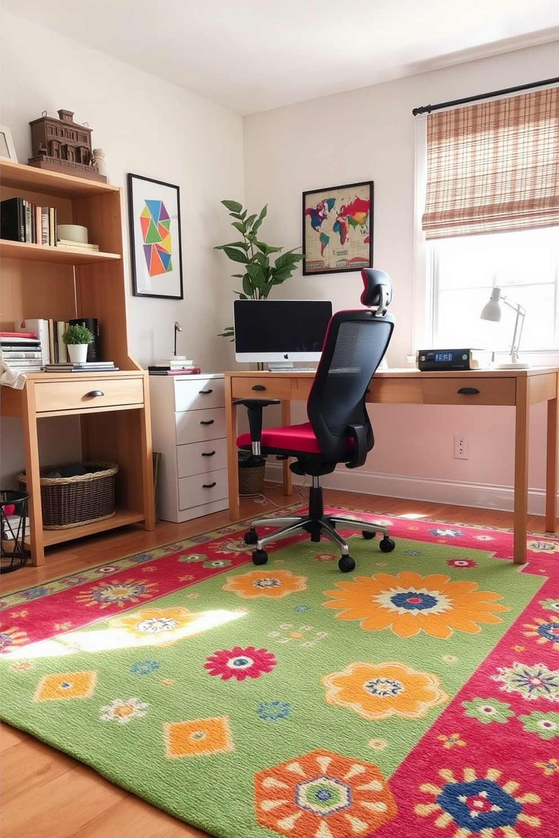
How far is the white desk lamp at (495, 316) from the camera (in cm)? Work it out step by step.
Endpoints: (496, 286), (516, 363)
True size ≈ 37.0 cm
Size in pixels = √((516 − 496)² + (363 − 286)²) = 80 px
Focal length ≈ 660 px
Distance = focal length × true size / size in pixels = 660 × 37.0 / 80 = 305.2 cm
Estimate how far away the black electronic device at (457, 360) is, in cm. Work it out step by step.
Endpoints: (415, 360), (490, 358)
True size ≈ 32.3 cm
Size in pixels = √((490 − 415)² + (360 − 358)²) = 75 px
Distance = focal length × true size / size in pixels = 660 × 32.3 / 75 = 284.2 cm
